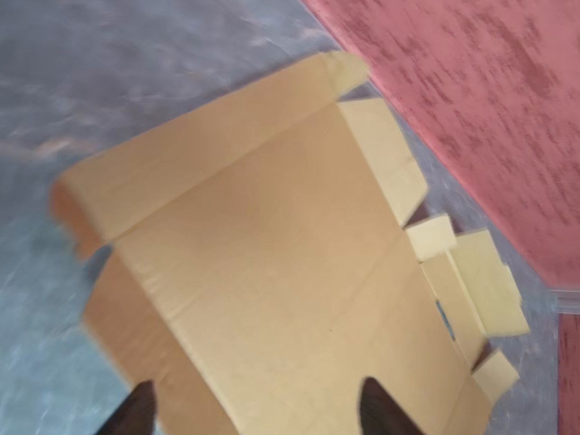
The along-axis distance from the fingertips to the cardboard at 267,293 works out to 14 cm.
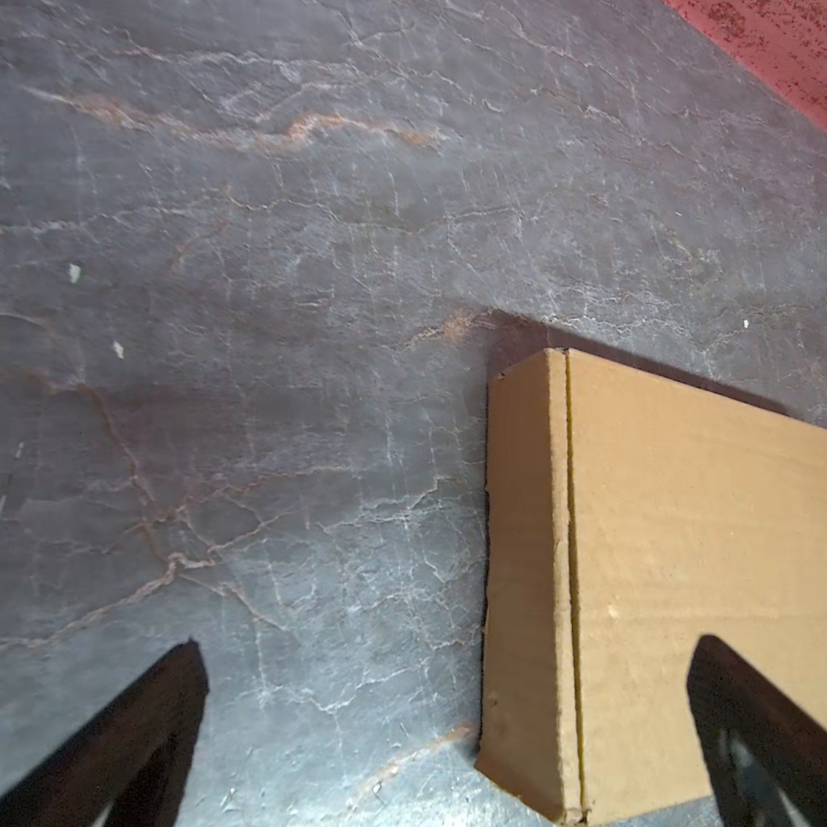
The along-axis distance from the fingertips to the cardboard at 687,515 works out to 11 cm.
